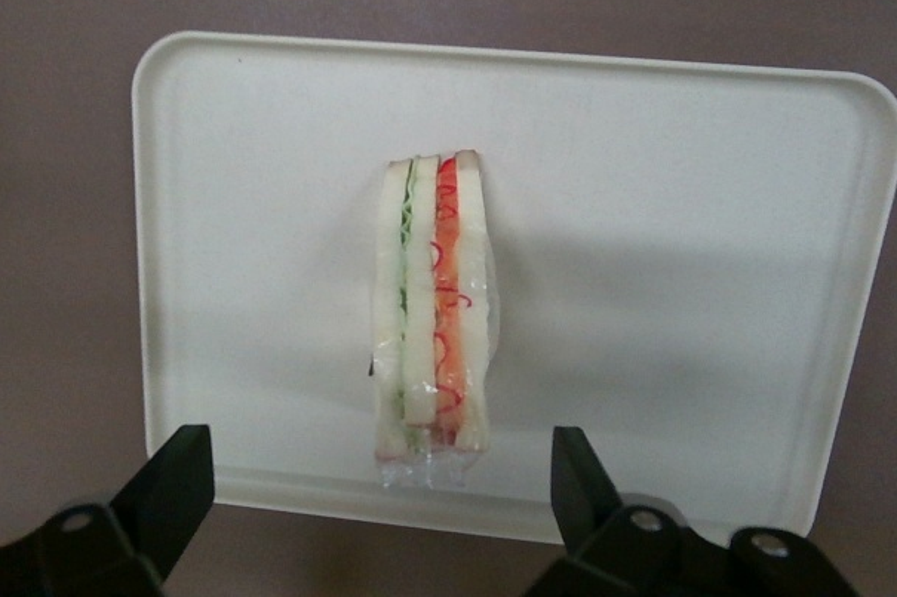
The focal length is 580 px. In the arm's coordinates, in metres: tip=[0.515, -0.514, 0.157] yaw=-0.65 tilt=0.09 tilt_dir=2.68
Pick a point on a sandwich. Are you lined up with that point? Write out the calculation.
Sandwich: at (435, 307)
Going straight down, the gripper lands at: (415, 342)
Gap right in the image ≈ 0.007 m
Gap up in the image ≈ 0.012 m
Image right, in the arm's axes = (cos(yaw), sin(yaw)) = (cos(-0.65), sin(-0.65)) = (0.796, -0.605)
Image up, in the arm's axes = (-sin(yaw), cos(yaw)) = (0.605, 0.796)
Move = gap right × image right + gap up × image up = 0.007 × (0.796, -0.605) + 0.012 × (0.605, 0.796) = (0.013, 0.005) m
Goal = tip + move = (0.515, -0.514) + (0.013, 0.005) = (0.528, -0.509) m
Distance to move = √(0.013² + 0.005²) = 0.014 m
Lined up (within 0.02 m)? 0.014 < 0.02, so yes
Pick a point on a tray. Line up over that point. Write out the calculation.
Tray: at (662, 242)
Going straight down, the gripper lands at: (415, 342)
Gap right in the image ≈ 0.120 m
Gap up in the image ≈ 0.029 m
Image right, in the arm's axes = (cos(yaw), sin(yaw)) = (cos(-0.65), sin(-0.65)) = (0.796, -0.605)
Image up, in the arm's axes = (-sin(yaw), cos(yaw)) = (0.605, 0.796)
Move = gap right × image right + gap up × image up = 0.120 × (0.796, -0.605) + 0.029 × (0.605, 0.796) = (0.113, -0.050) m
Goal = tip + move = (0.515, -0.514) + (0.113, -0.050) = (0.628, -0.564) m
Distance to move = √(0.113² + (-0.050)²) = 0.124 m
Lined up before moving (within 0.02 m)? 0.124 ≥ 0.02, so no
